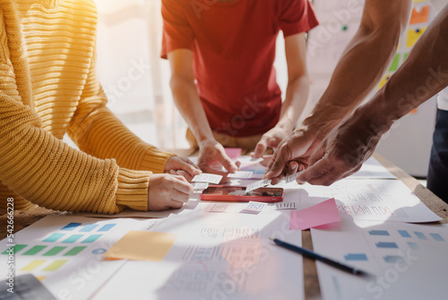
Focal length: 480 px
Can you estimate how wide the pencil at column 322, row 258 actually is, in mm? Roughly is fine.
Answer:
7
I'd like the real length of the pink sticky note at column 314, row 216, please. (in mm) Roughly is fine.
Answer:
83
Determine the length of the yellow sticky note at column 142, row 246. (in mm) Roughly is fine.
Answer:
109
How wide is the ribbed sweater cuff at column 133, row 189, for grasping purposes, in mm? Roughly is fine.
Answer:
70
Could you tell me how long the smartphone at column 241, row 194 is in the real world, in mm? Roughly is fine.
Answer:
158
